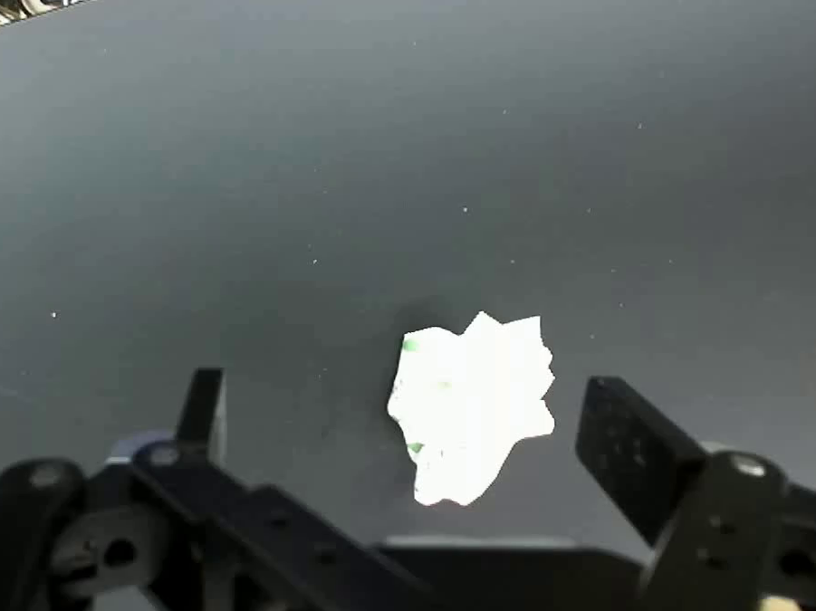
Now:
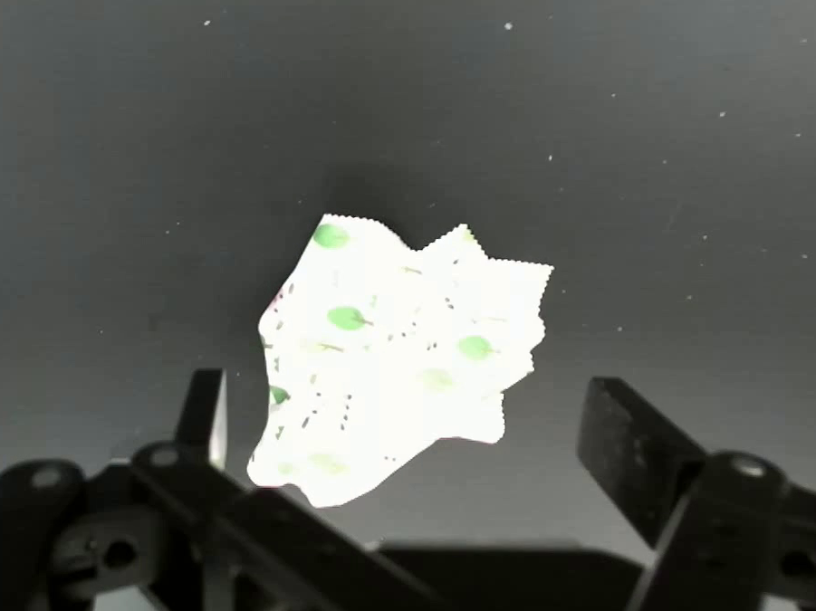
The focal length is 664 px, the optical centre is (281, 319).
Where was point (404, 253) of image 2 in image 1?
[455, 339]
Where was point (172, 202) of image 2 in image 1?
[319, 357]
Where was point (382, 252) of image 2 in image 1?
[443, 343]
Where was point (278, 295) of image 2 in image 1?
[394, 388]
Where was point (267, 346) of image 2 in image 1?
[398, 420]
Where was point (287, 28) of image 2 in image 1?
[357, 248]
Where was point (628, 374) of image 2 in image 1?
[612, 361]
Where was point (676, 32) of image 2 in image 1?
[549, 182]
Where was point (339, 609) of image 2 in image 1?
on the gripper
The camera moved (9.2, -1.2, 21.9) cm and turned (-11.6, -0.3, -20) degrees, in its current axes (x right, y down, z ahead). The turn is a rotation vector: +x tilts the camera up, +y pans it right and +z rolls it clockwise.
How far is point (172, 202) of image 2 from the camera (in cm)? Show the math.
In image 1: (319, 357)
Lens distortion: small
With the camera's turn undone = (319, 357) rotated by (11.6, 0.3, 20) degrees = (331, 236)
Parallax in x = 331 - 172 = 159 px
Pixels from centre = 331 - 281 = 50 px
Depth = (focal length * move right - pixels from centre * move ahead) / parallax = (664 * 9.2 - 50 * 21.9) / 159 = (6108.8 - 1095) / 159 = 5013.8 / 159 = 31.5 cm
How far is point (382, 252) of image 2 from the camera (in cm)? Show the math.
In image 1: (443, 343)
Lens distortion: small
With the camera's turn undone = (443, 343) rotated by (11.6, 0.3, 20) degrees = (453, 266)
Parallax in x = 453 - 382 = 71 px
Pixels from centre = 453 - 281 = 172 px
Depth = (focal length * move right - pixels from centre * move ahead) / parallax = (664 * 9.2 - 172 * 21.9) / 71 = (6108.8 - 3766.8) / 71 = 2342 / 71 = 33.0 cm
